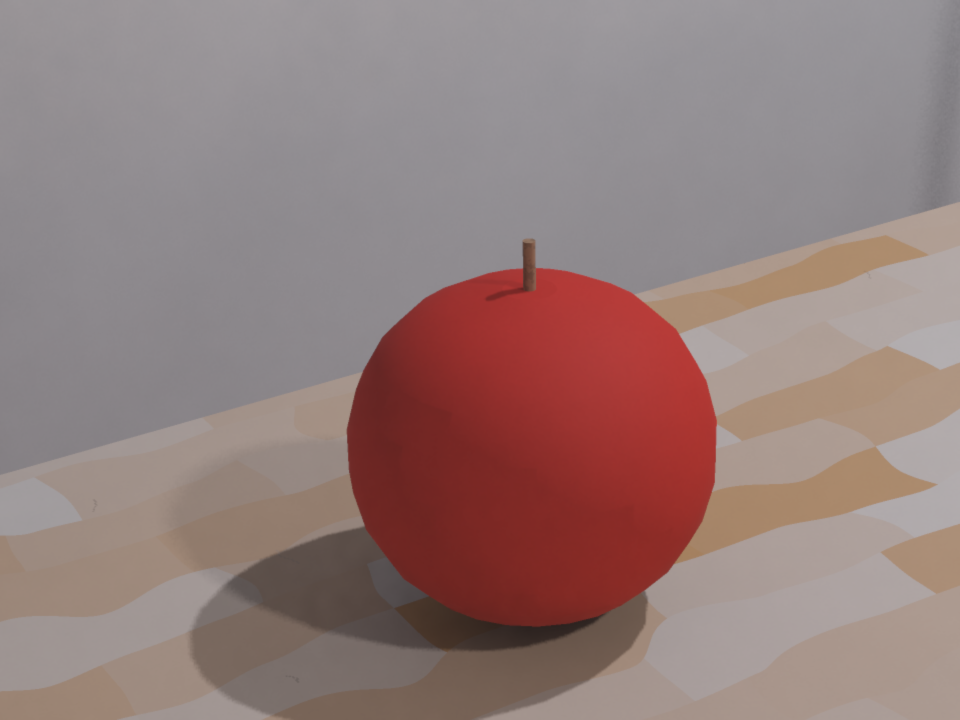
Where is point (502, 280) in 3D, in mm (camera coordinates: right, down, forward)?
(4, -16, 433)

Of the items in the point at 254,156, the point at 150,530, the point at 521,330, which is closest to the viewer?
the point at 521,330

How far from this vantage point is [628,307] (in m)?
0.428

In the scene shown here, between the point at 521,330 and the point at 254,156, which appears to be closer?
the point at 521,330

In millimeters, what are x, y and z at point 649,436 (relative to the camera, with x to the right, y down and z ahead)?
(32, 14, 412)

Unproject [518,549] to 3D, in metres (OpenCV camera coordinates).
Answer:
(0.007, 0.036, 0.410)

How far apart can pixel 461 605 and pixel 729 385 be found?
14.1 cm

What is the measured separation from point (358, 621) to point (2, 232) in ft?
0.872

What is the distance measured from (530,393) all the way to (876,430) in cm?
14.1

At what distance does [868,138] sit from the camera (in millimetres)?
850

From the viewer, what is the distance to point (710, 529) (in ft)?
1.570

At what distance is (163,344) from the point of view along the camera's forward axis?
0.711m

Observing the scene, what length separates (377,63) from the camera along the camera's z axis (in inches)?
28.23

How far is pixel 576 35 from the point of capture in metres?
0.757

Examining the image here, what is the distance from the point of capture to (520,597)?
0.418 metres

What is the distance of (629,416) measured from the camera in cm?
41.0

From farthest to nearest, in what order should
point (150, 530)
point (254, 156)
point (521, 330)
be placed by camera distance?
point (254, 156) > point (150, 530) > point (521, 330)

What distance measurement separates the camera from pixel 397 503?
0.418 metres

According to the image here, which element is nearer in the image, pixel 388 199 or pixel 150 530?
pixel 150 530

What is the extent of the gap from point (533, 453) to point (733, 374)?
0.155 metres

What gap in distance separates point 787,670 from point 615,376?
0.227 feet

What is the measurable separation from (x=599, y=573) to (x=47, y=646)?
0.115 meters

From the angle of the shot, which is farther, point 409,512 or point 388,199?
point 388,199
